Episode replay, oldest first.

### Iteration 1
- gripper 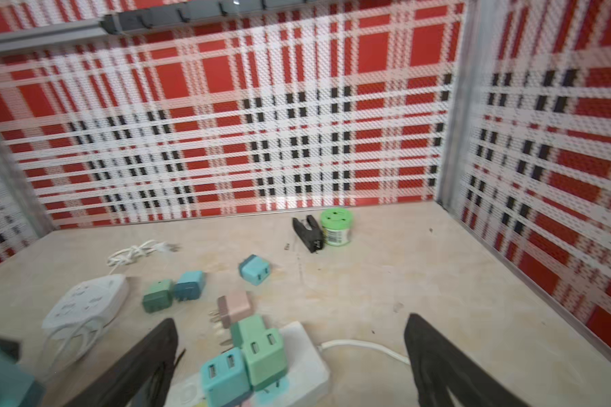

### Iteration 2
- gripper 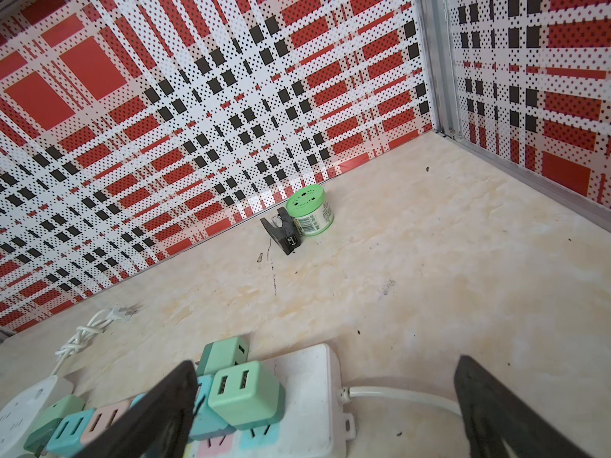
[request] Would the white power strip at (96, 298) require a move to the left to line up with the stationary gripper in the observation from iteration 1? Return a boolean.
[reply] false
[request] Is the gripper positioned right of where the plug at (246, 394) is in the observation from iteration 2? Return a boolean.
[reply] true
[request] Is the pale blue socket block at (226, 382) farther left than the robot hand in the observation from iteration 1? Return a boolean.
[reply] true
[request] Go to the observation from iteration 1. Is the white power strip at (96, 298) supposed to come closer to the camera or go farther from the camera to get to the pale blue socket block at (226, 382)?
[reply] closer
